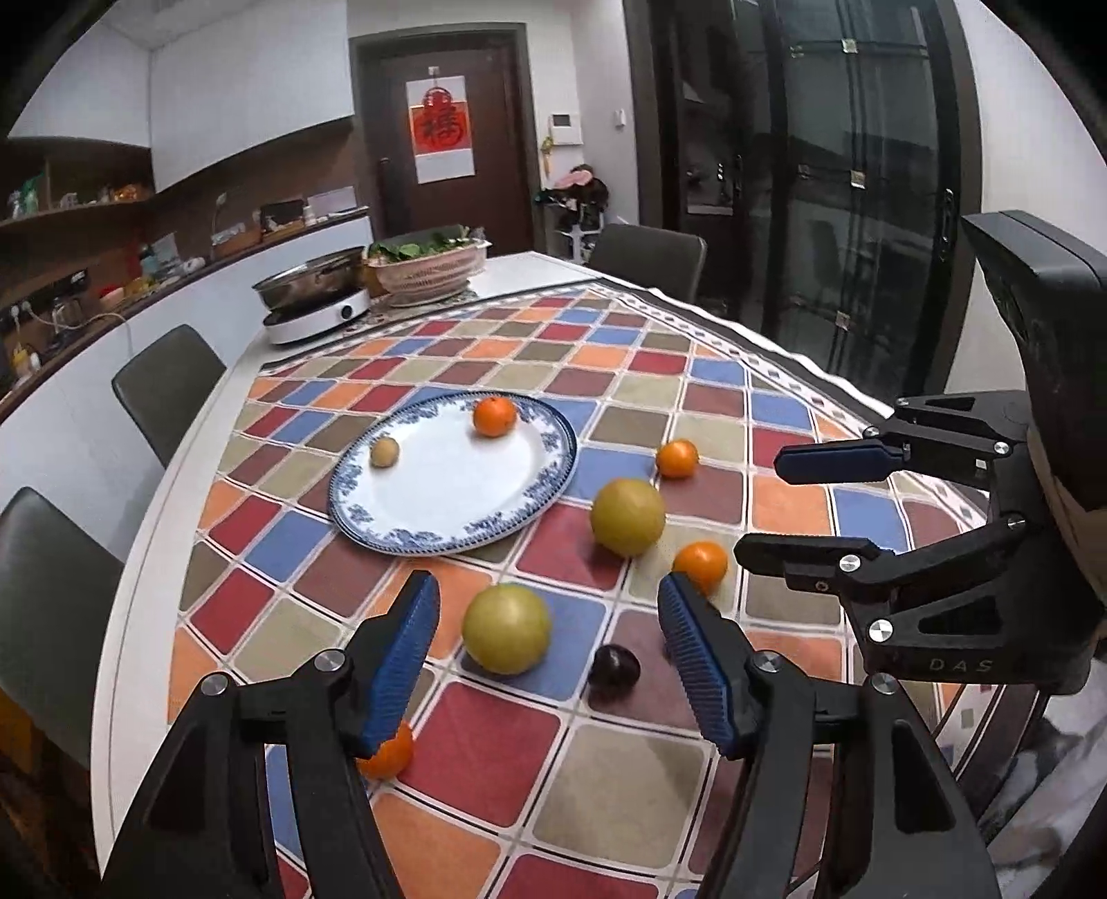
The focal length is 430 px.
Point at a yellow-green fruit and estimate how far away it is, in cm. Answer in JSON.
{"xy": [505, 628], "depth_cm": 19.8}
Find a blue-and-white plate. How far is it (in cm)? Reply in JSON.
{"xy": [459, 488], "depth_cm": 33.9}
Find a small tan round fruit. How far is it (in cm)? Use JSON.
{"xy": [386, 451], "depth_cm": 36.2}
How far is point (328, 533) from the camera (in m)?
0.31
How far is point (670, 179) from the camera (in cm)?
164.5
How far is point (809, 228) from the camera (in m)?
1.09
